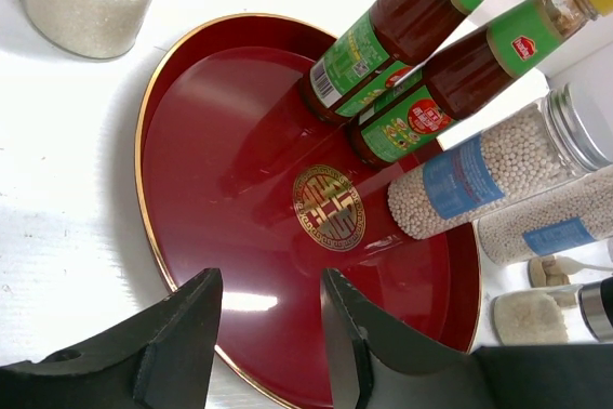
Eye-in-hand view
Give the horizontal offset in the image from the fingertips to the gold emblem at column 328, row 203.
39 millimeters to the right
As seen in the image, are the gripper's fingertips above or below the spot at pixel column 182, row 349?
above
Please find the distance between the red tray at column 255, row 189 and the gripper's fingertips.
142 millimeters
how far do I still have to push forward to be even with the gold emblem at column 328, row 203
136 millimeters
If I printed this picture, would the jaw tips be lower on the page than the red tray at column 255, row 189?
yes
